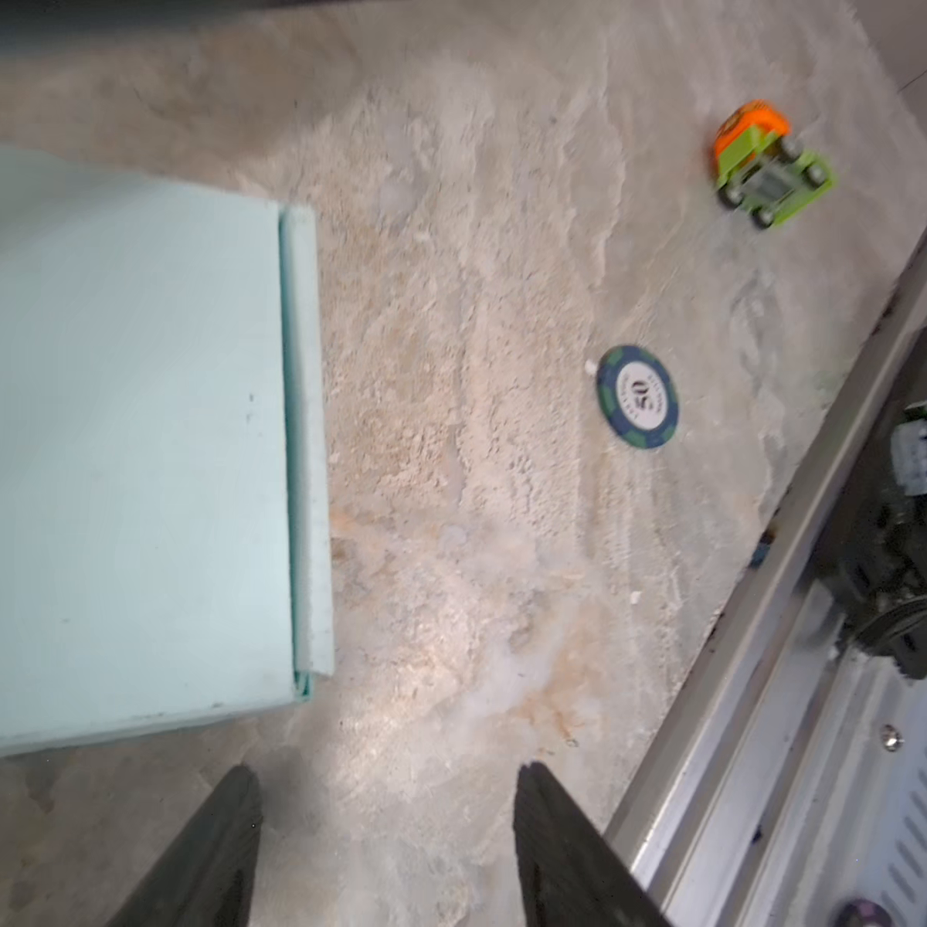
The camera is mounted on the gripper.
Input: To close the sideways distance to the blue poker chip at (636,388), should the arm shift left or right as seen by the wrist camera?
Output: right
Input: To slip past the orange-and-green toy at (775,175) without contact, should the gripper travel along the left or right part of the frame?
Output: left
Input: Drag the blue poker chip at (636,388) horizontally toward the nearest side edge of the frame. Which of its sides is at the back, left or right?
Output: left
